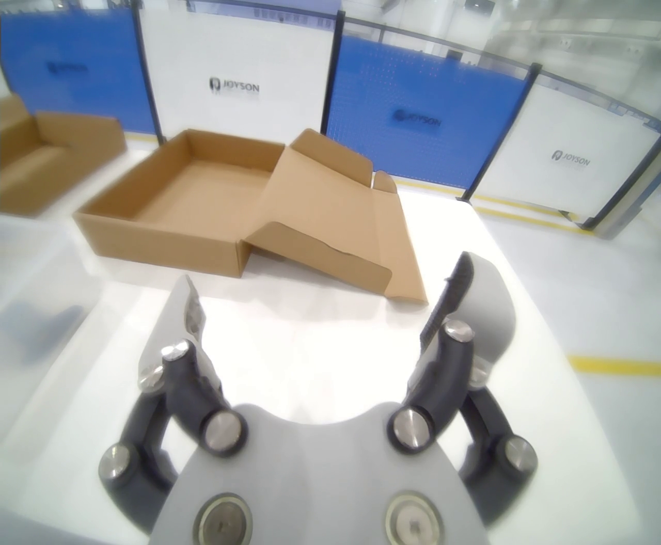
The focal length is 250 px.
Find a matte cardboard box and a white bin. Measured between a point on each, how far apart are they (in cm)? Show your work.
Matte cardboard box: at (207, 197), depth ≈ 45.3 cm
White bin: at (51, 294), depth ≈ 27.8 cm
Difference across the image ≈ 19.3 cm
Depth difference = 45.3 - 27.8 = 17.5 cm
Distance = √(difference across the image² + depth difference²) = √(19.3² + 17.5²) = 26.1 cm
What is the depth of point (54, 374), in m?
0.223
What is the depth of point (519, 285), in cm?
41.8
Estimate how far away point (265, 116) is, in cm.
211.3
